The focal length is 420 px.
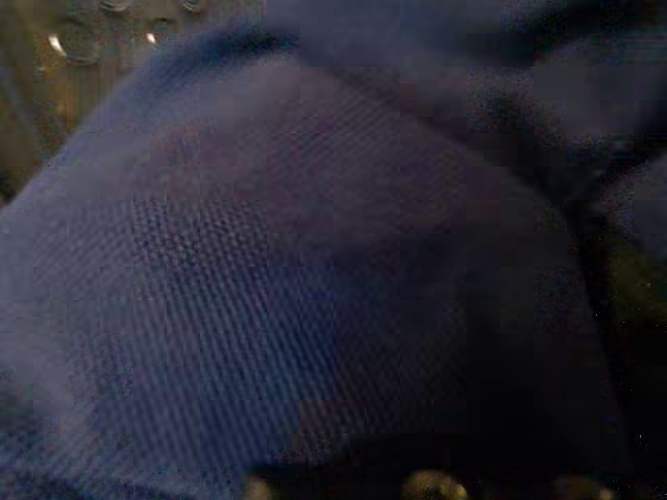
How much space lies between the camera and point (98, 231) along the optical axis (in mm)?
61

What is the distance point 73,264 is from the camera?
0.060 metres

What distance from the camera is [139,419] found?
57mm

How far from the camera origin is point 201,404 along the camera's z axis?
5.6 cm

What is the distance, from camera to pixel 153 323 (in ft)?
0.190

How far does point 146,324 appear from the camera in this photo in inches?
2.29

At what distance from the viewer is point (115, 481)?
5.7cm
